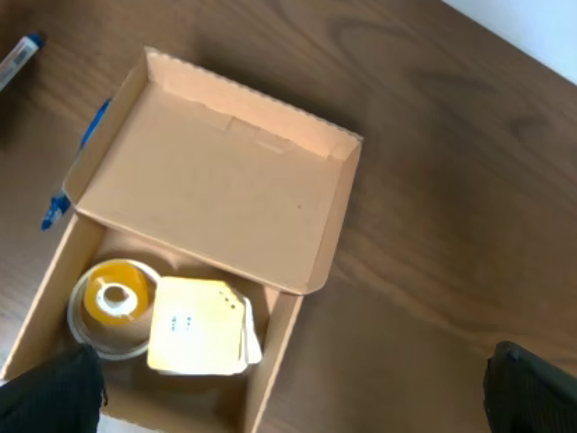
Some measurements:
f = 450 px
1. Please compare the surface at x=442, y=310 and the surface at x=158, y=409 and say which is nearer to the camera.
surface at x=158, y=409
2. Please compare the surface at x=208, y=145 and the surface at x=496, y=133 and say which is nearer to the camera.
surface at x=208, y=145
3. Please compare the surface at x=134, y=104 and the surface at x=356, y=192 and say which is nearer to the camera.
surface at x=134, y=104
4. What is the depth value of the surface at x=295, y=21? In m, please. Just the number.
0.504
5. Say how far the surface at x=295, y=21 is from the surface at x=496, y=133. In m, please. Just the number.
0.266
